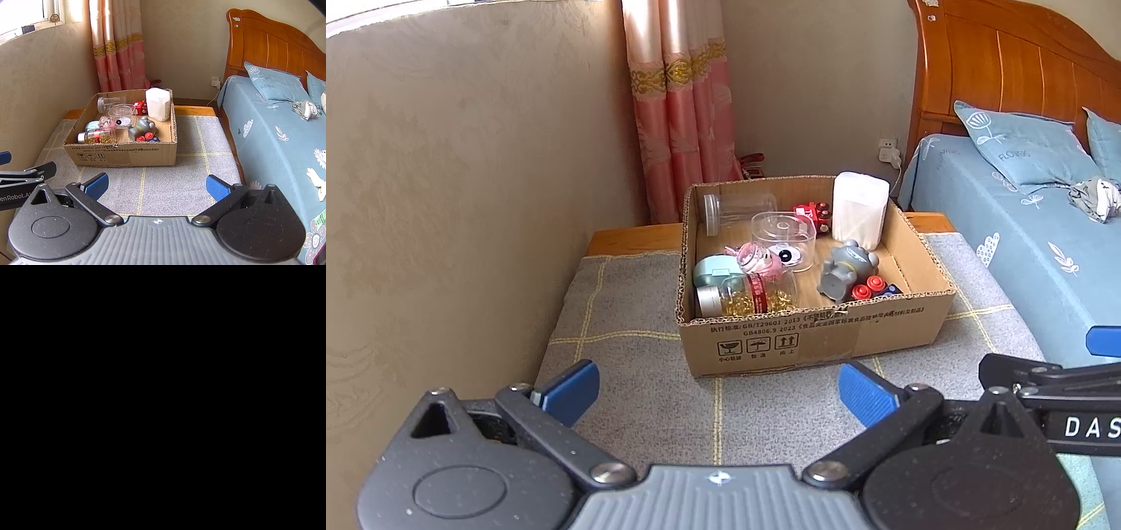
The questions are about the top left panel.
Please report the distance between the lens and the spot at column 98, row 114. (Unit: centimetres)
47.0 centimetres
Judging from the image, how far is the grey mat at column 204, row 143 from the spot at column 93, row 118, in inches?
13.3 inches
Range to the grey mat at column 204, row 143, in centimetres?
39.2 centimetres
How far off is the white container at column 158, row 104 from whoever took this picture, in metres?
0.401 metres
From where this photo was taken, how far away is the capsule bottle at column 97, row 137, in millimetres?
336 millimetres
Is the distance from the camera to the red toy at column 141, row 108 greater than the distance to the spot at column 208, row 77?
No
